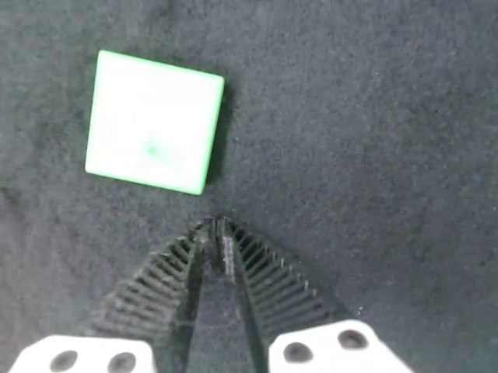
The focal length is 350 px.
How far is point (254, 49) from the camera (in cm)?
10.9
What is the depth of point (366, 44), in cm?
10.9
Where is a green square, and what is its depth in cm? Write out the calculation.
Position in the image: (155, 123)
Edges: (91, 110), (214, 135)
Size in pixels = √((214 - 91)² + (135 - 110)²) = 126 px
Real size ≈ 3.6 cm
Depth = focal length × real size / size in pixels = 350 × 3.6 / 126 = 10.0 cm
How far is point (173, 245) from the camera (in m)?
0.107
